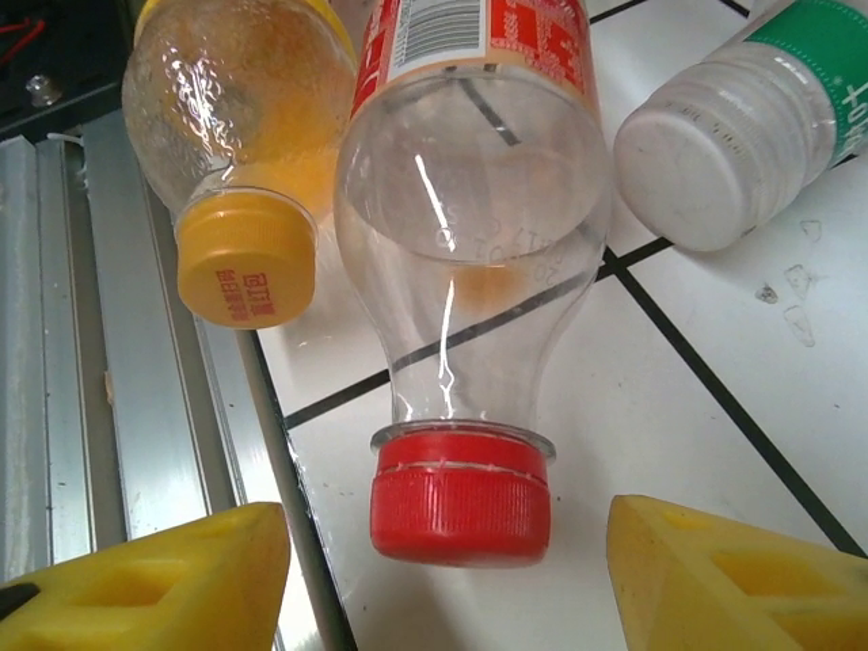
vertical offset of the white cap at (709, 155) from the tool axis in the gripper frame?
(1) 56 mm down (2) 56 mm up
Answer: (2)
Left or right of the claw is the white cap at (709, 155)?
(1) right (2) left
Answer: (1)
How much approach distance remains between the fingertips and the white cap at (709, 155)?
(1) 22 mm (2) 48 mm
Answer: (2)
